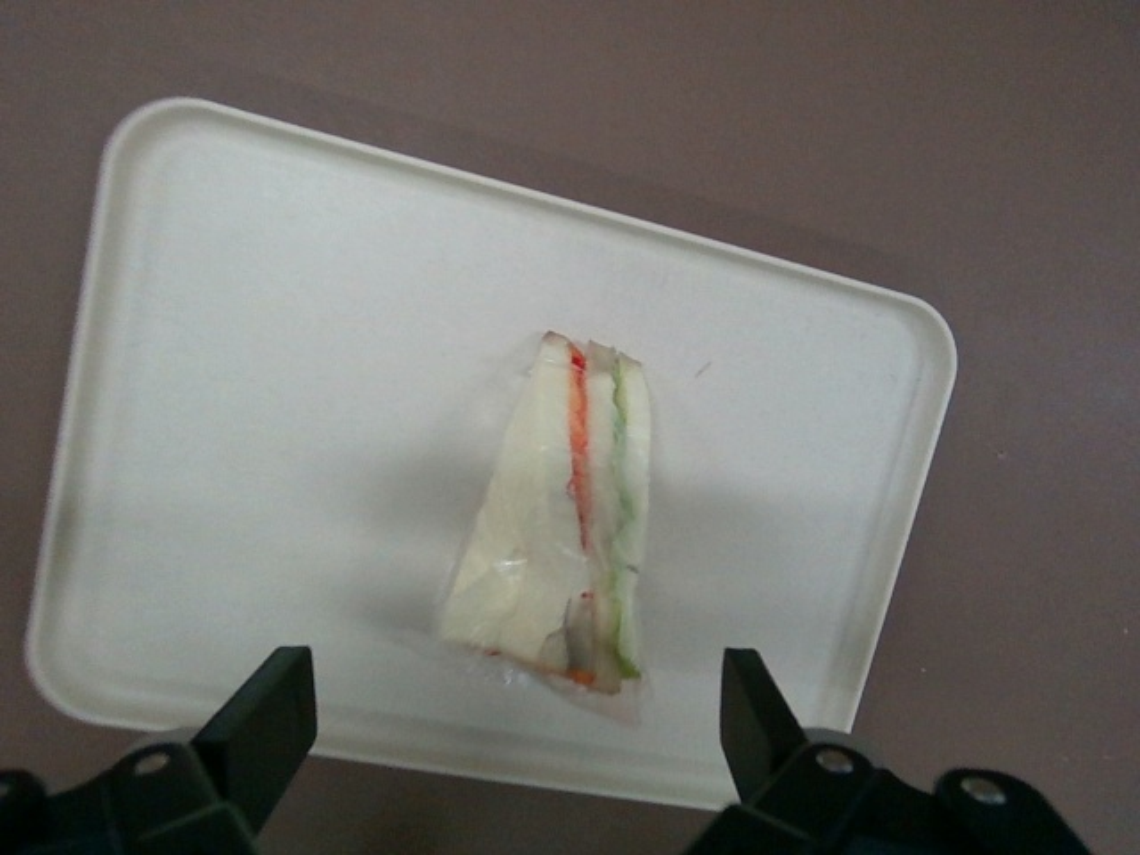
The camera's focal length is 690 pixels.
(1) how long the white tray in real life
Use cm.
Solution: 38.3
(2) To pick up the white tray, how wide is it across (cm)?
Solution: 27.2
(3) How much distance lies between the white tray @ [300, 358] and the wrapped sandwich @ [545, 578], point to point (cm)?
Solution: 14.3
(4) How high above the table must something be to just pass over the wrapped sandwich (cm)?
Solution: 1.9
